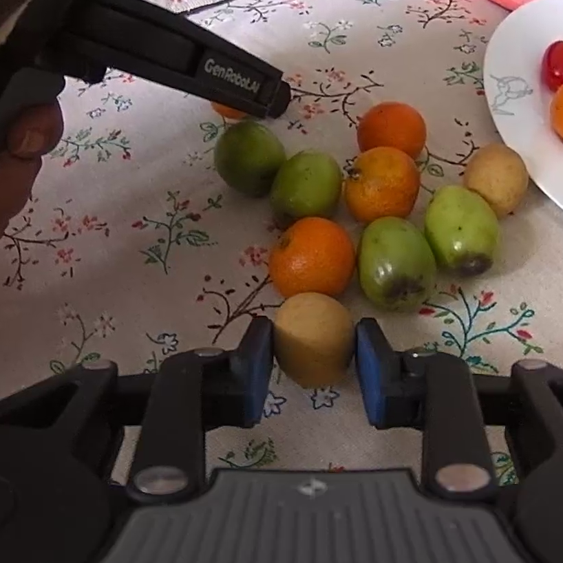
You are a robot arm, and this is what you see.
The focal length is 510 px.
Planning a pinch grasp on the green fruit near (396, 263): how wide is it? Tell me briefly.
Answer:
My estimate is 2.6 cm.
Which of these two is further from the camera: the red cherry tomato, the green fruit near (396, 263)? Tell me briefly.
Answer:
The red cherry tomato, I'd say.
